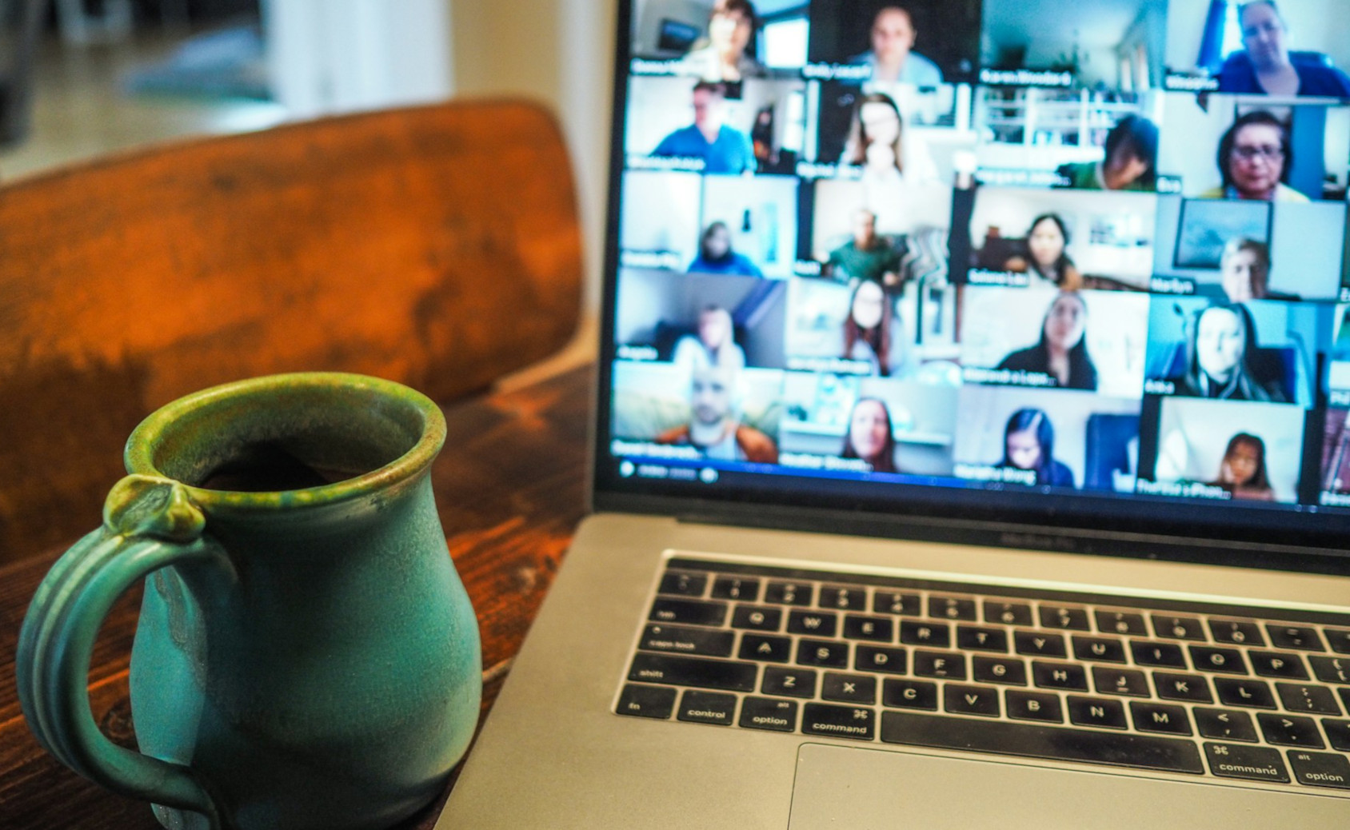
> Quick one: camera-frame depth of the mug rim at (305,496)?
39.6 centimeters
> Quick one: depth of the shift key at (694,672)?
49.5 centimeters
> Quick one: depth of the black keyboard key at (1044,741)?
46.5 centimeters
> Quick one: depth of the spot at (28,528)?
73.6 centimeters
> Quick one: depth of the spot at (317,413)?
45.5 centimeters
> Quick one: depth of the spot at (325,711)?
41.5 centimeters
